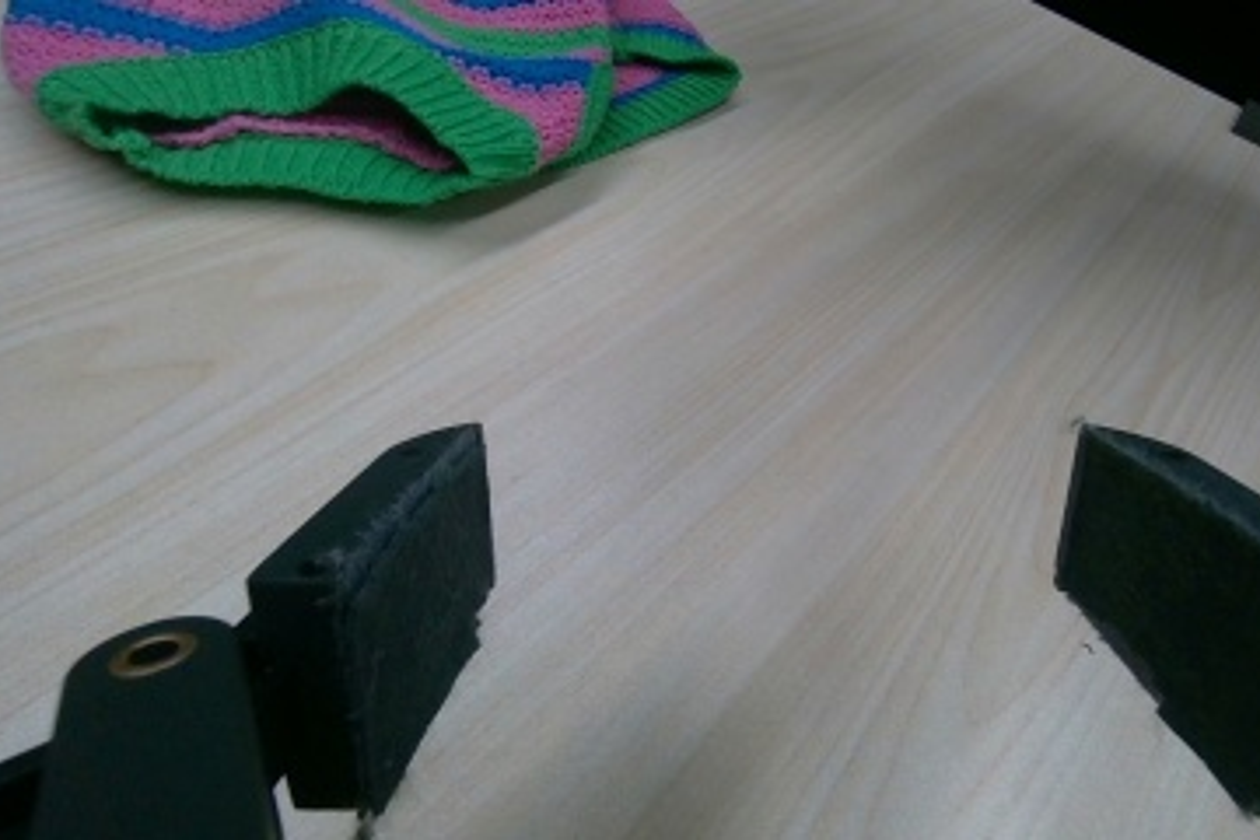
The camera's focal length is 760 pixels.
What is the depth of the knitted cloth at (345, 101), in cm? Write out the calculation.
Real size ≈ 19.4 cm
Endpoints: (36, 101), (722, 101)
Size in pixels = 722 - 36 = 686 px
Distance from the camera = focal length * real size / size in pixels = 760 * 19.4 / 686 = 21.5 cm
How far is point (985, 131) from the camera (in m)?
0.314
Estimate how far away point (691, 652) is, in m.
0.148
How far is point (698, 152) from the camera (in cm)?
25.7
